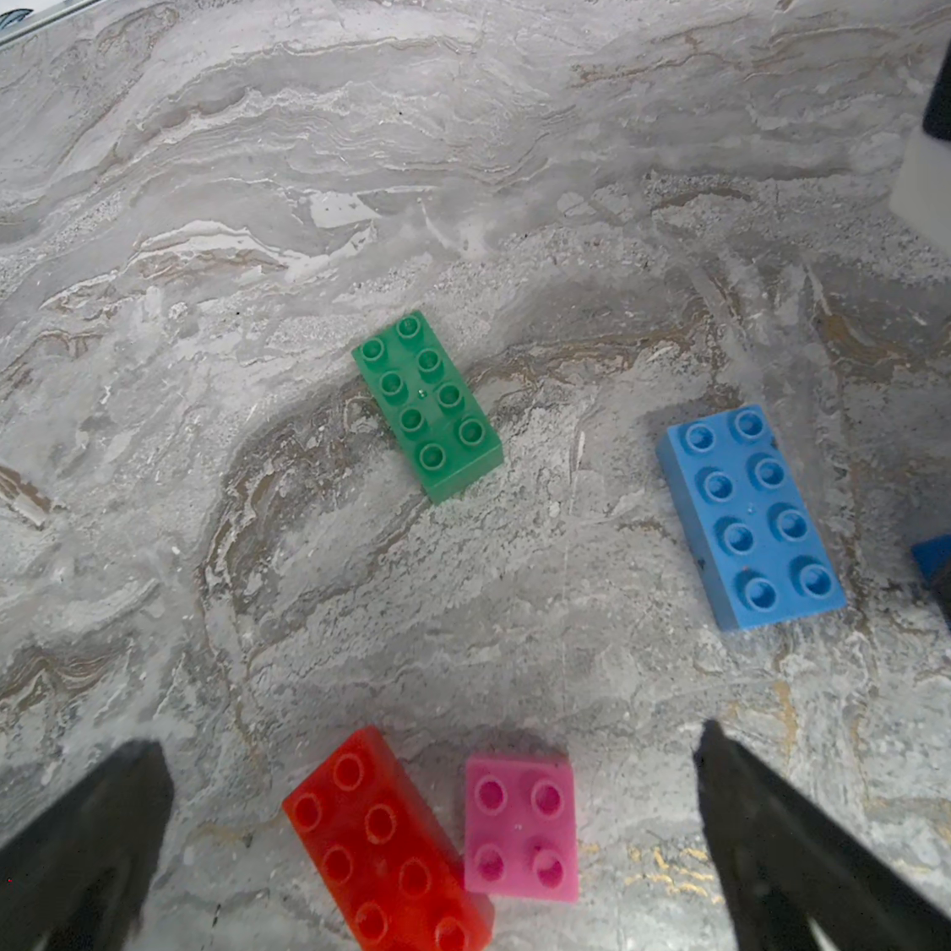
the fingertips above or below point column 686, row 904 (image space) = Above.
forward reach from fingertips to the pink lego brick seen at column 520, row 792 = 44 millimeters.
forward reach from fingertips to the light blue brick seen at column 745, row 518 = 90 millimeters.
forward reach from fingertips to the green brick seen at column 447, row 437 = 124 millimeters.
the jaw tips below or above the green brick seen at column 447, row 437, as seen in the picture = Below.
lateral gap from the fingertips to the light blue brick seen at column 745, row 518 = Right 99 millimeters.
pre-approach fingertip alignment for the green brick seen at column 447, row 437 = Right 5 millimeters and up 0 millimeters.
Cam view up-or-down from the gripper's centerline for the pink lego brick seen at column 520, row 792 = Down.
